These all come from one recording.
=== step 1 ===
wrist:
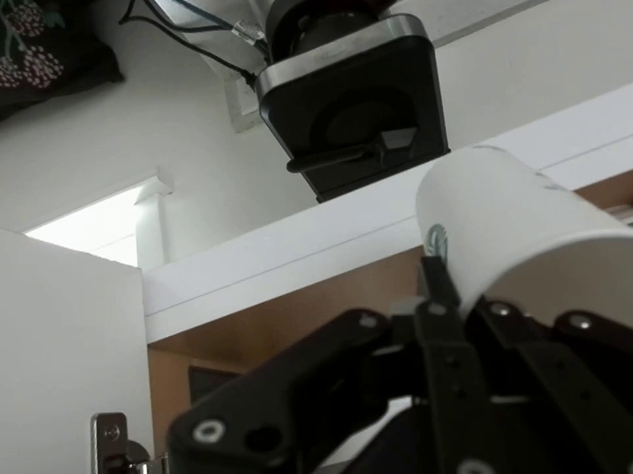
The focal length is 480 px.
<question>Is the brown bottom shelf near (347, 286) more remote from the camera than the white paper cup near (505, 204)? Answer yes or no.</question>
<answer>yes</answer>
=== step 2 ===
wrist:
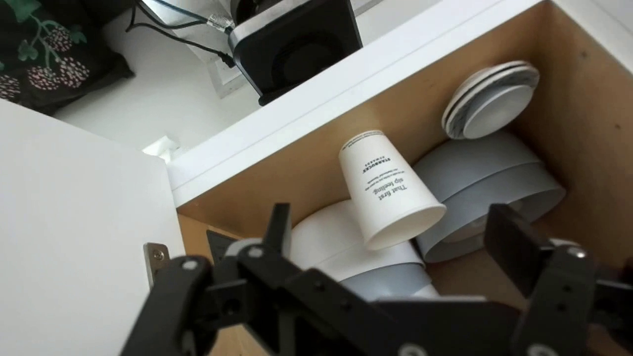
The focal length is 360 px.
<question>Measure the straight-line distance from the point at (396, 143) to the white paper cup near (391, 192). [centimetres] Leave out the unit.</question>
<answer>10.5</answer>
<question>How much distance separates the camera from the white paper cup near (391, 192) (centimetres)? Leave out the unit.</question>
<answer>31.9</answer>
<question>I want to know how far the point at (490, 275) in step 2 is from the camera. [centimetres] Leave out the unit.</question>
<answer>46.8</answer>
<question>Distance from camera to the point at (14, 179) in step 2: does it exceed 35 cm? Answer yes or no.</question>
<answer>no</answer>
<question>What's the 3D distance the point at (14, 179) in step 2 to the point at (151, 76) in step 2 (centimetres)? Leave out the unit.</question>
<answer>86.6</answer>
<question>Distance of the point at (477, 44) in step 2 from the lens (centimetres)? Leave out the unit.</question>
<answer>31.6</answer>
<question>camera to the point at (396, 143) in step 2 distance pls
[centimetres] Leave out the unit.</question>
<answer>40.6</answer>
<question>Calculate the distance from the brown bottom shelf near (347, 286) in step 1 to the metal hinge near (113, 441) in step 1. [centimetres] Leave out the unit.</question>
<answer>16.1</answer>
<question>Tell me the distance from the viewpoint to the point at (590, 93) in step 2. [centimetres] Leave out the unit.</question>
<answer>29.2</answer>
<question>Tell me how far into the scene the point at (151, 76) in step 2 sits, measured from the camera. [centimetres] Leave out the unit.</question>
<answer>98.3</answer>
